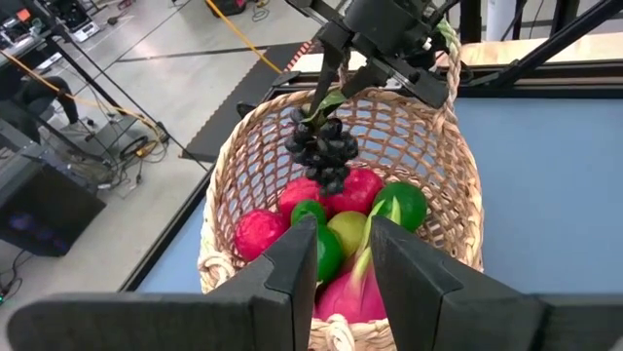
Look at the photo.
**Question:** The surface at column 45, row 55 or the surface at column 415, row 146, farther from camera? Use a full sentence.
**Answer:** Of the pair the surface at column 45, row 55 and the surface at column 415, row 146, the one farther out is the surface at column 45, row 55.

**Question:** Please report the distance between the lens and the surface at column 203, row 87. Use a full sentence.
**Answer:** Seen from the camera, the surface at column 203, row 87 lies at a depth of 3.06 m.

**Question:** Which one is more distant from the lens: the surface at column 10, row 213 or the surface at column 495, row 99? Use a full sentence.
**Answer:** Seen from the camera, of the surface at column 10, row 213 and the surface at column 495, row 99 the further one is the surface at column 10, row 213.

**Question:** the depth at the surface at column 381, row 136? Use a full sentence.
**Answer:** Seen from the camera, the surface at column 381, row 136 lies at a depth of 0.44 m.

**Question:** Depth to the surface at column 39, row 249, please. Use a full sentence.
**Answer:** The camera depth at the surface at column 39, row 249 is 2.04 m.

